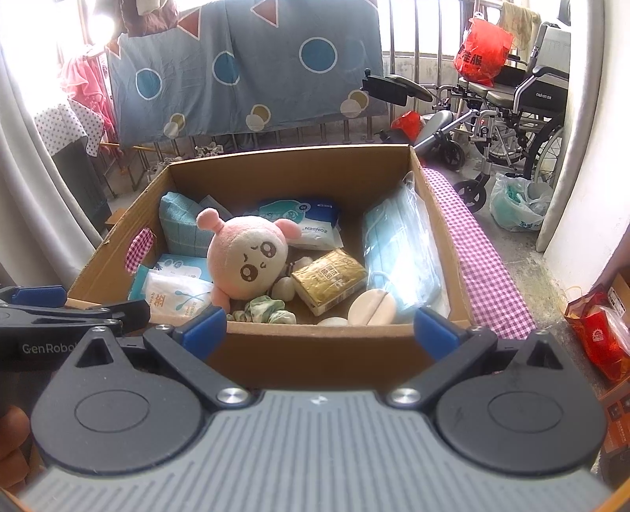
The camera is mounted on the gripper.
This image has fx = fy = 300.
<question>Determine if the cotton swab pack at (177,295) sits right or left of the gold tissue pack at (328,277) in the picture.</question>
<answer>left</answer>
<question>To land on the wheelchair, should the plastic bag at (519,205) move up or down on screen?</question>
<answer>up</answer>
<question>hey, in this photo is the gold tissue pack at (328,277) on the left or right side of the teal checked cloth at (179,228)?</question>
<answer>right</answer>
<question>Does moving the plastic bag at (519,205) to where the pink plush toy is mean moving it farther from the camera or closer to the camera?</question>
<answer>closer</answer>
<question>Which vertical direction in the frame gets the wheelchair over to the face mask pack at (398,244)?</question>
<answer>down</answer>
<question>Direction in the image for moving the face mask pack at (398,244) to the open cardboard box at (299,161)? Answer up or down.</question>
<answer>up</answer>
